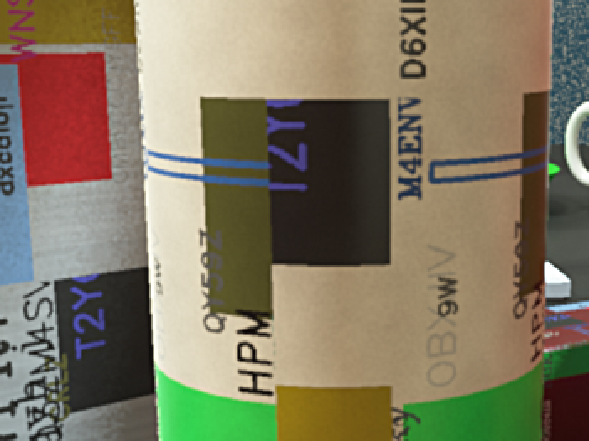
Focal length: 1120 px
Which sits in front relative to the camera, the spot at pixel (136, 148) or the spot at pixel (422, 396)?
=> spot at pixel (422, 396)
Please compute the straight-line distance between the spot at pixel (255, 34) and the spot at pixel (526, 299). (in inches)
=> 3.0
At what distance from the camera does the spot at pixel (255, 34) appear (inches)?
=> 8.1
